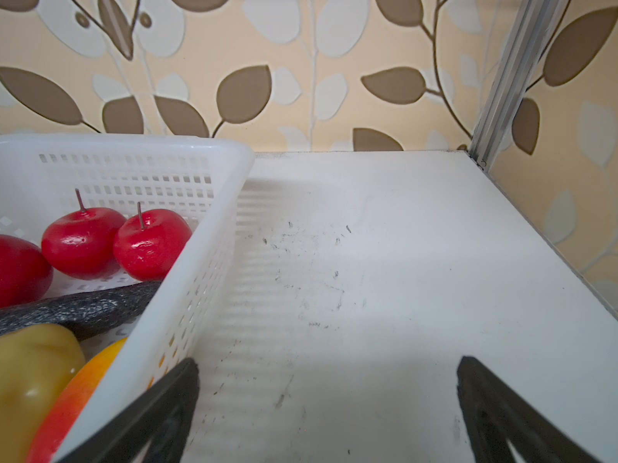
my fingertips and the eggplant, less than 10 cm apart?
No
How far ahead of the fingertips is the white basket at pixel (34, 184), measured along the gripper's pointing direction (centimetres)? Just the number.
18
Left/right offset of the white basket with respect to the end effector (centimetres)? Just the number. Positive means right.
-28
